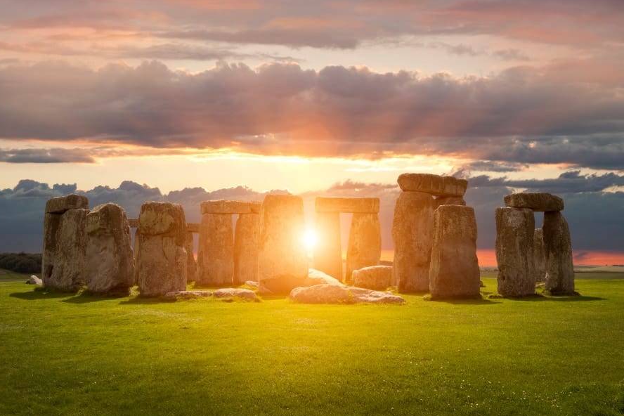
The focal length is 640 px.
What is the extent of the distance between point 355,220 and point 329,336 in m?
21.9

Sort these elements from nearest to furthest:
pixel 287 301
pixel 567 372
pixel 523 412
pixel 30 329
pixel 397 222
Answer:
pixel 523 412 < pixel 567 372 < pixel 30 329 < pixel 287 301 < pixel 397 222

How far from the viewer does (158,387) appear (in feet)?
33.8

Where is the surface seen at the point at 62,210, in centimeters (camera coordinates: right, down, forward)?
(-1018, 10, 2595)

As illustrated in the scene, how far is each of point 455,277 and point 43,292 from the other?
15669 millimetres

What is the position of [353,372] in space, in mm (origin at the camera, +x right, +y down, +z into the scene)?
(701, 2811, 10865)

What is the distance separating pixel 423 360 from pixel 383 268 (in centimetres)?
1655

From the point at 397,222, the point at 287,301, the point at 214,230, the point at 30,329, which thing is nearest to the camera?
the point at 30,329

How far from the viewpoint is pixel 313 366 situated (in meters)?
11.2

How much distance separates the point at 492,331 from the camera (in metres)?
14.8

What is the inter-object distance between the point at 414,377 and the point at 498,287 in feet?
45.2

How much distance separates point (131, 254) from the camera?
23358 mm

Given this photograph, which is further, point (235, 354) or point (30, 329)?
point (30, 329)

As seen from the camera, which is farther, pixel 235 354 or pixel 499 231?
pixel 499 231

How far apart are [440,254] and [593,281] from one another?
14382 mm

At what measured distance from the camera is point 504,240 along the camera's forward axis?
23170 millimetres

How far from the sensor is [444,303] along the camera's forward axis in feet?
68.1

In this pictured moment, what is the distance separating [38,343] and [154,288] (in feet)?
29.1

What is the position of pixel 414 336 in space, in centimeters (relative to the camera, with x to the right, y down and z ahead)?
(223, 280, 1383)

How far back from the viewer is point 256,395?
391 inches

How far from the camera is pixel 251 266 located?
3243cm

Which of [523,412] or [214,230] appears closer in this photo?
[523,412]

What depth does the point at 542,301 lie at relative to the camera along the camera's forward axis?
855 inches
